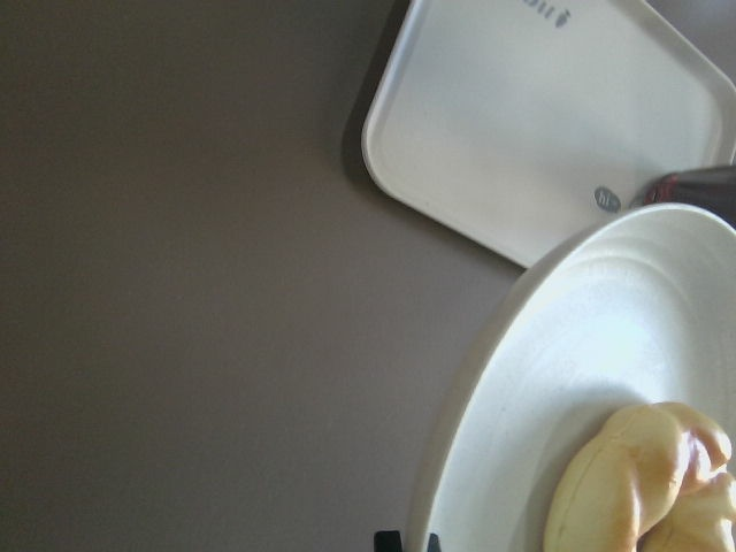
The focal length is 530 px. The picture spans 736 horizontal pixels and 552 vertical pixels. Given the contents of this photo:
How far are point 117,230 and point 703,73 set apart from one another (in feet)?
1.557

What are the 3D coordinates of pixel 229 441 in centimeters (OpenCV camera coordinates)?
(-7.9, 9.2, 30.4)

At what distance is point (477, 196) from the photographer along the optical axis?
0.366 m

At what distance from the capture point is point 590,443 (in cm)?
18.9

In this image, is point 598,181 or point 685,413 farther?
point 598,181

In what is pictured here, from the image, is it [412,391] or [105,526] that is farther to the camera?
[412,391]

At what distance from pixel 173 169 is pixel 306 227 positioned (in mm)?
81

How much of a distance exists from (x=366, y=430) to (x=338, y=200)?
148 millimetres

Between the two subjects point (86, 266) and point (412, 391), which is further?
point (412, 391)

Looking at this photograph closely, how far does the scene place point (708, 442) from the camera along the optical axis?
7.41 inches

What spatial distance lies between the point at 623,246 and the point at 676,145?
1.045ft

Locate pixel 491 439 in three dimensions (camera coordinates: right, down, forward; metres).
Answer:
(0.040, 0.052, 0.172)

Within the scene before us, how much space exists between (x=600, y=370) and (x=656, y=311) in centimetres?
3.6

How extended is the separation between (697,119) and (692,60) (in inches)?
1.90

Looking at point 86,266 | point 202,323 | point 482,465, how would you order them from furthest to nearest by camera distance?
point 202,323 → point 86,266 → point 482,465

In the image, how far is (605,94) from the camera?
0.411 m

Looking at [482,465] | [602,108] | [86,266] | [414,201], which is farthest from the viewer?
[602,108]

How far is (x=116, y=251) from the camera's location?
27.8 cm

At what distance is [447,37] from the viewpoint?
353 mm

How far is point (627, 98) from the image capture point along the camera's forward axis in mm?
420

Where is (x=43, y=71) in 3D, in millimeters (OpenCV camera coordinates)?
(-161, -103, 263)

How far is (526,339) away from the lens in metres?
0.177

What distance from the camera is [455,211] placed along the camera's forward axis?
358 millimetres
